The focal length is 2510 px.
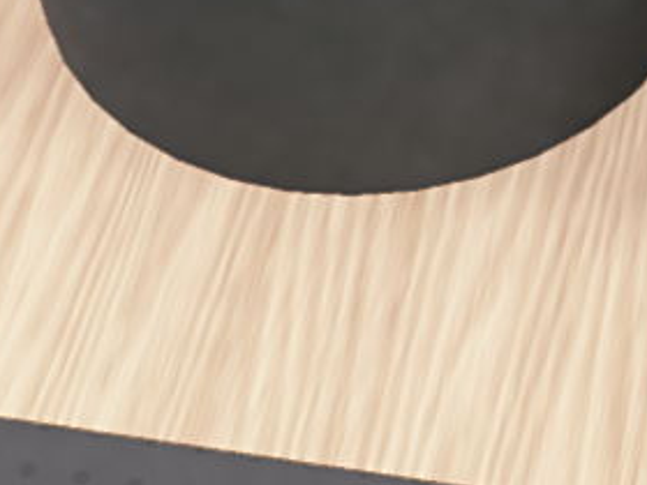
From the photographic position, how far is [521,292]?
1.775 ft

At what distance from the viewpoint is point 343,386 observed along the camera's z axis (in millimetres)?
530

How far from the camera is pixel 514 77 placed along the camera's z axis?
1.768 feet

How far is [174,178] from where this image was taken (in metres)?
0.570

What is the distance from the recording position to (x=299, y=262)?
0.552m

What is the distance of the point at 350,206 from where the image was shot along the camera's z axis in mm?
560
